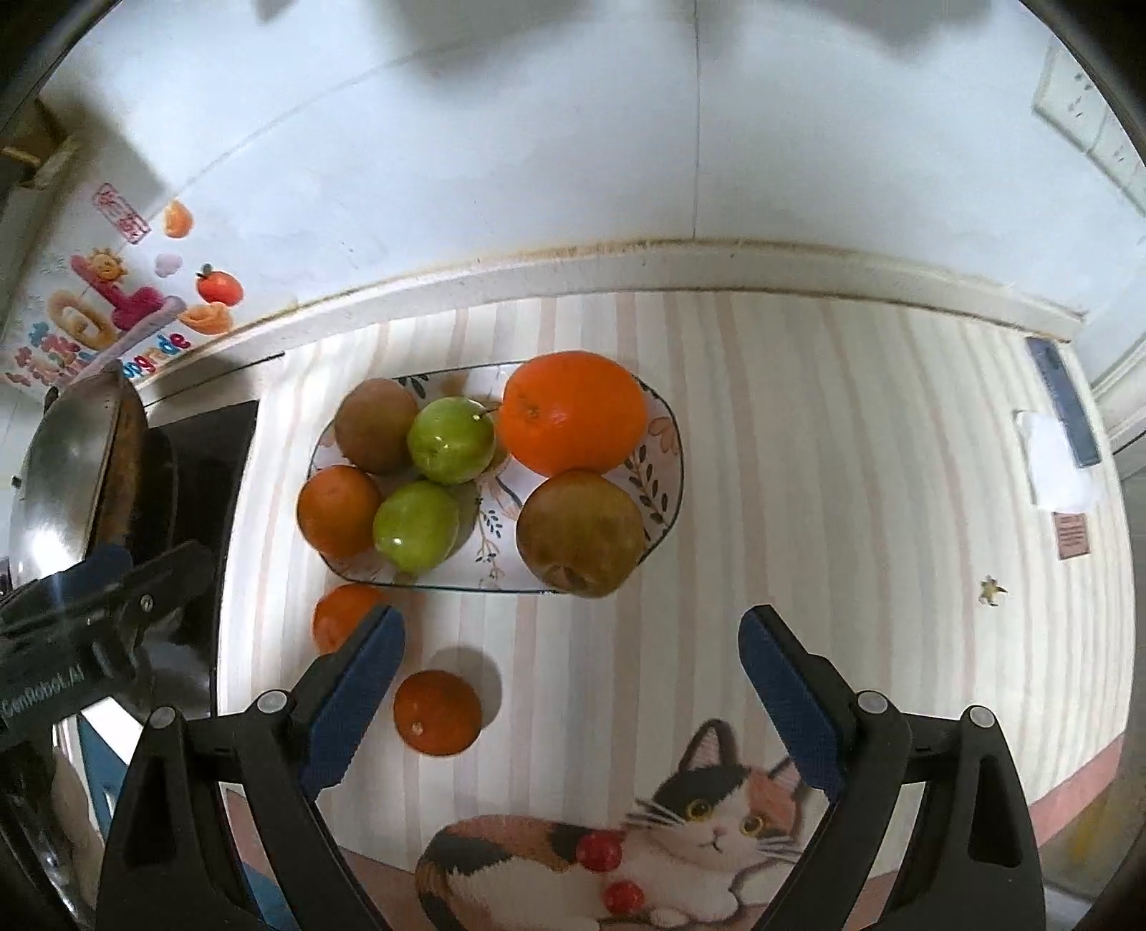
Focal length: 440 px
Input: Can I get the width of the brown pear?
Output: 6.2 cm
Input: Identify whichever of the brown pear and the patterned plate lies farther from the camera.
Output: The patterned plate
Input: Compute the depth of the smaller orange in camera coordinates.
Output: 25.4 cm
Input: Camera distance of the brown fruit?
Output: 26.5 cm
